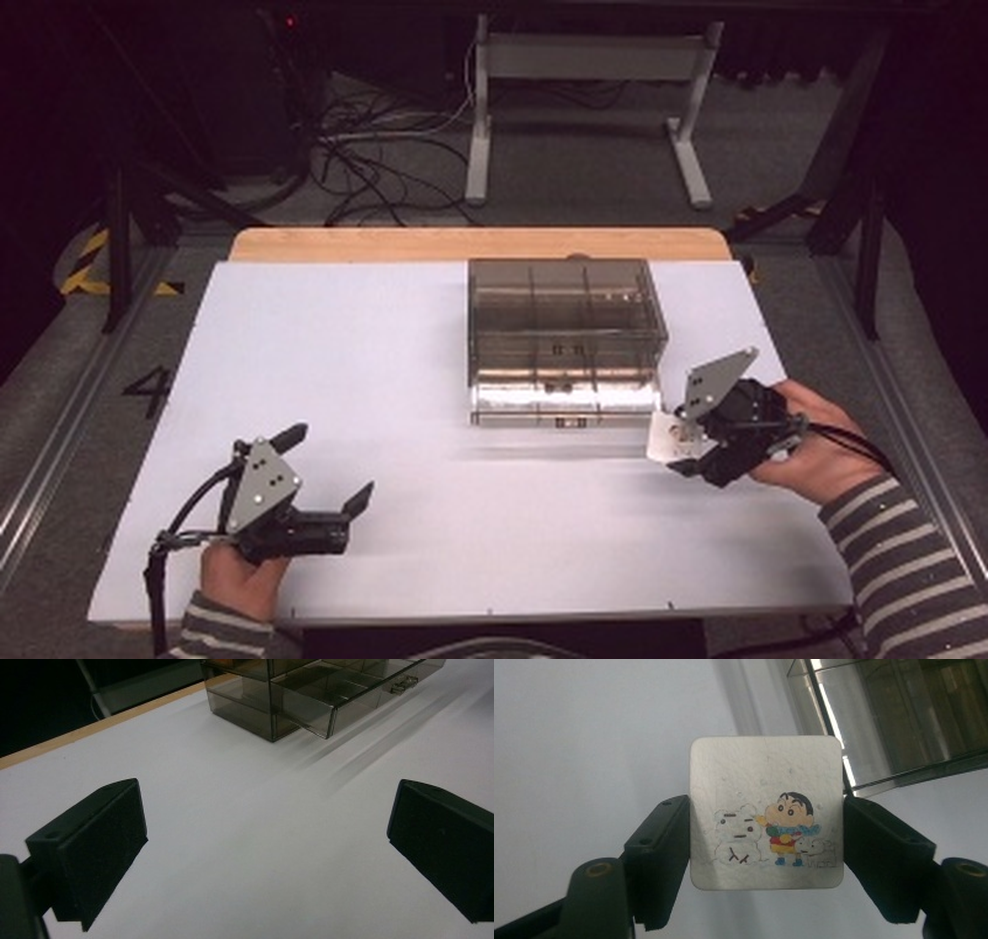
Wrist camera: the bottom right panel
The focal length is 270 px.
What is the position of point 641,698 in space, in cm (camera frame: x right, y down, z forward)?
(-6.3, -6.3, 16.8)

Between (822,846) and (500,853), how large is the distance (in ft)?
0.56

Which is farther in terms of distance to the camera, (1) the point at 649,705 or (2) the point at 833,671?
(2) the point at 833,671

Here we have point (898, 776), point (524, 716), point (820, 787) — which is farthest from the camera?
point (898, 776)

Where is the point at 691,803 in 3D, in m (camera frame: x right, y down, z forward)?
(-0.016, 0.001, 0.088)

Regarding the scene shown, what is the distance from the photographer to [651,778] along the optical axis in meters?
0.16

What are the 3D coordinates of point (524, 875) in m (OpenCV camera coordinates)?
(-0.121, 0.043, 0.146)

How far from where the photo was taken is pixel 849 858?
0.09 meters

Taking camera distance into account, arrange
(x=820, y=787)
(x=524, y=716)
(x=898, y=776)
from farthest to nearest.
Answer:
(x=898, y=776), (x=524, y=716), (x=820, y=787)

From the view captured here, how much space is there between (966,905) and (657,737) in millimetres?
161

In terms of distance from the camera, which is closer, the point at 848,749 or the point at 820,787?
the point at 820,787

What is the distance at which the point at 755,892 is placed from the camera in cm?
16.3

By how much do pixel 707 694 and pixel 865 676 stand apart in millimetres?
113

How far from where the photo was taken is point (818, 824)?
0.09m

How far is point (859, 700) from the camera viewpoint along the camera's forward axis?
0.19 metres

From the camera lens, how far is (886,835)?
0.07 m

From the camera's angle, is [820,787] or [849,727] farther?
[849,727]

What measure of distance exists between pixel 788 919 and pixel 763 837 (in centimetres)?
10.3

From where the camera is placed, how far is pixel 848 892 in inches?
6.75

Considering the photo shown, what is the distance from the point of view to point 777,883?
8.5cm

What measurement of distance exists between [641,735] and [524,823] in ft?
0.27

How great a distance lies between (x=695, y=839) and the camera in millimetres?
87

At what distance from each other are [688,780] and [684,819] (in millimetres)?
87
